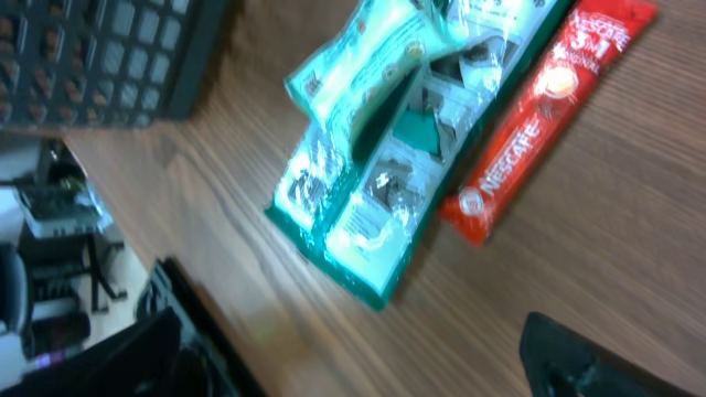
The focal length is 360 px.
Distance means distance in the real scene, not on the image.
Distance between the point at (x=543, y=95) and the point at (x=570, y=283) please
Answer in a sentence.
I get 110 millimetres.
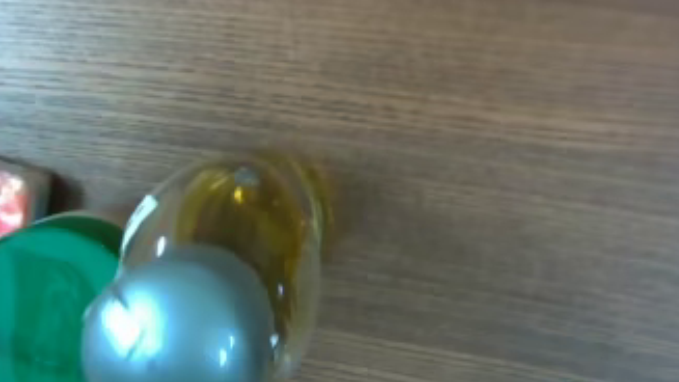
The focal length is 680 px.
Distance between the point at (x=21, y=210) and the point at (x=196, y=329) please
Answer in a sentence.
I get 170 millimetres.
